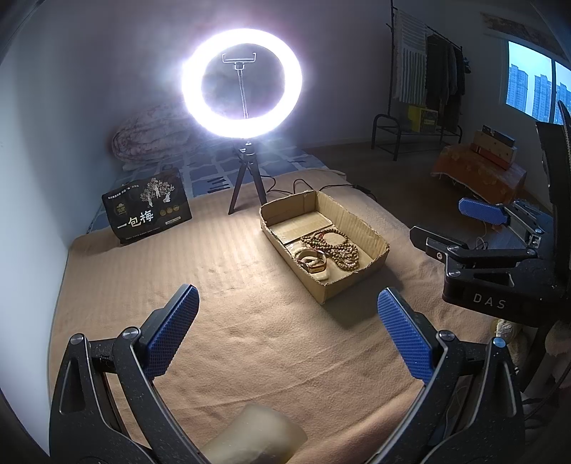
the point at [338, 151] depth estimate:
75.3 inches.
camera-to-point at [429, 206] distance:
46.7 inches.
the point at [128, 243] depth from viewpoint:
19.6 inches.
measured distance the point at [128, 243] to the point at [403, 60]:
88.9 inches.
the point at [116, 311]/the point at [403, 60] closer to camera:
The point at [116, 311].
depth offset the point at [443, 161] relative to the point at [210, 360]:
41.4 inches.
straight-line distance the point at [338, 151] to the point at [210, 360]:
77.1 inches.
